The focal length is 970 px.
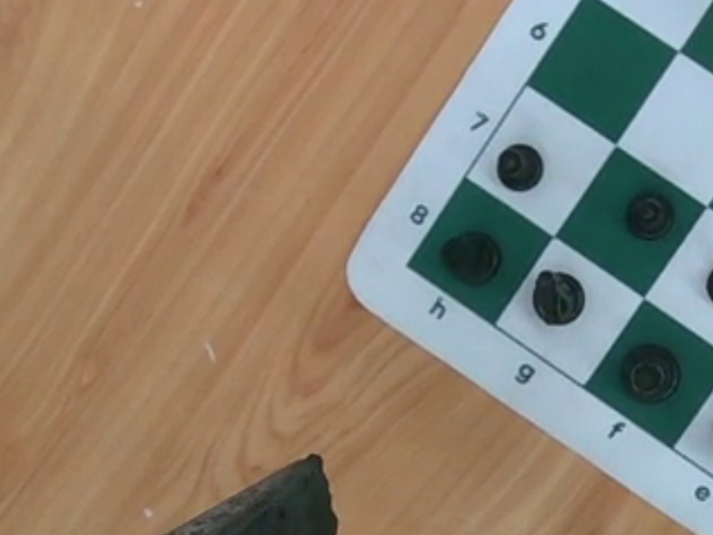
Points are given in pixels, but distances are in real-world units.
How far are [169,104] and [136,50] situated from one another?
2.3 cm

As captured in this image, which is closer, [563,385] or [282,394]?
[563,385]

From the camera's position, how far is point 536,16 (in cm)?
33.3

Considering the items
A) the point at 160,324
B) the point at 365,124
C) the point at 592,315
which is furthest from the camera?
the point at 160,324

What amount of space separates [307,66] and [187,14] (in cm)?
4.8

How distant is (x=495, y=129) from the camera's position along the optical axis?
0.337 metres

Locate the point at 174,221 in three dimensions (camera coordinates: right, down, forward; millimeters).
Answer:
(-61, -15, 379)

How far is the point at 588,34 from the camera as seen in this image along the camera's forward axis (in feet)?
1.073

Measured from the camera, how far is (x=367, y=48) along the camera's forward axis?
355 millimetres

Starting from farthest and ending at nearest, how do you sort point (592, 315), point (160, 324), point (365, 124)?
point (160, 324), point (365, 124), point (592, 315)

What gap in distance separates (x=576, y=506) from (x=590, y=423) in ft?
0.097

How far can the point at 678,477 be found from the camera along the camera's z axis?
1.020 feet

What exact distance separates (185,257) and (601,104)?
0.158 meters

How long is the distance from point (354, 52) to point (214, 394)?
131mm

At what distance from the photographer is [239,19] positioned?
1.220ft

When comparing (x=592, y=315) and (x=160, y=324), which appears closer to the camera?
(x=592, y=315)

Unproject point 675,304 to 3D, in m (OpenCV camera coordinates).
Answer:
(0.106, 0.011, 0.313)

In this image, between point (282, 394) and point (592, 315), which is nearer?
point (592, 315)

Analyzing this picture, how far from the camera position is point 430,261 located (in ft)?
1.127

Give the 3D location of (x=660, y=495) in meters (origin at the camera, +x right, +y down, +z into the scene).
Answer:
(0.101, 0.077, 0.313)

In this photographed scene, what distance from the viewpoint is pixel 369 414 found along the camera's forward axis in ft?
1.151

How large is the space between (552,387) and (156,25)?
0.190 meters

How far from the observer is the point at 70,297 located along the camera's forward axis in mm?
392
